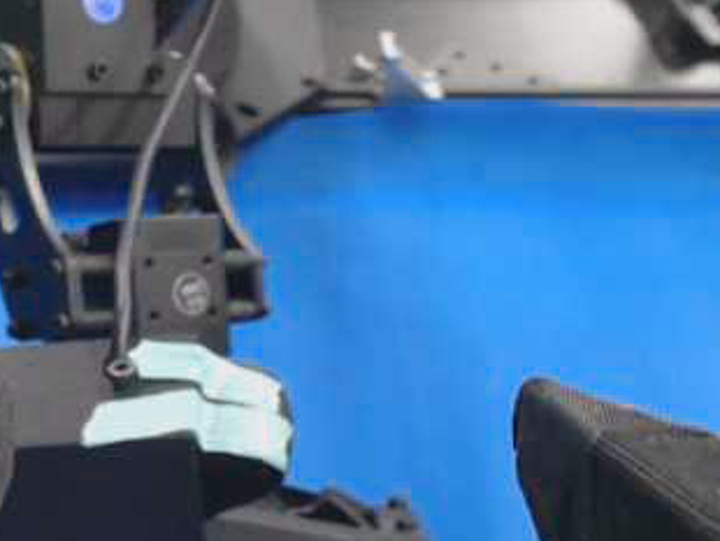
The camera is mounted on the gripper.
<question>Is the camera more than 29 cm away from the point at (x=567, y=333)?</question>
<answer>Yes.</answer>
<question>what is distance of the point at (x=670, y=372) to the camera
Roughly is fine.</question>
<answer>About 58 cm.</answer>
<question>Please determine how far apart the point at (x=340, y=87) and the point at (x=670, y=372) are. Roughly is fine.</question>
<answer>About 20 cm.</answer>
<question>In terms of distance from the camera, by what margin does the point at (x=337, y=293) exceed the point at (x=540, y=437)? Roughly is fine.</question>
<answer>About 44 cm.</answer>
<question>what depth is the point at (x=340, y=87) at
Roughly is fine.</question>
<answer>About 67 cm.</answer>
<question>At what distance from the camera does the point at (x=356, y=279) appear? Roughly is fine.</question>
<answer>About 60 cm.</answer>
